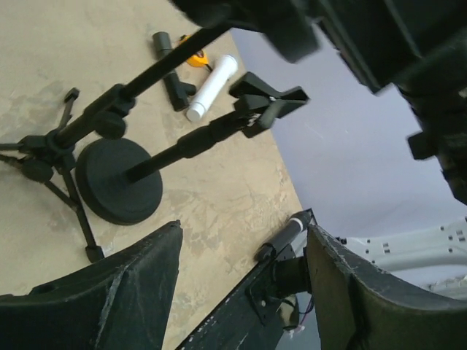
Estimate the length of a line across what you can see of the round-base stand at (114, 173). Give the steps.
Actual span ≈ 10.5 cm
Edges: (96, 141), (141, 221)
Span in the image = √((141 - 96)² + (221 - 141)²) = 92 px
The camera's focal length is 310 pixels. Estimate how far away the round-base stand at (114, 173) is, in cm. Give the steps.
Depth = focal length × actual span / span in the image = 310 × 10.5 / 92 = 35.4 cm
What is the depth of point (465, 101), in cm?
20.3
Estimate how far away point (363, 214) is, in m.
0.794
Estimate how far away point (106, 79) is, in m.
0.415
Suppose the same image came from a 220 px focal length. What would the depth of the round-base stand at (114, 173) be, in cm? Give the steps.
Depth = focal length × actual span / span in the image = 220 × 10.5 / 92 = 25.1 cm
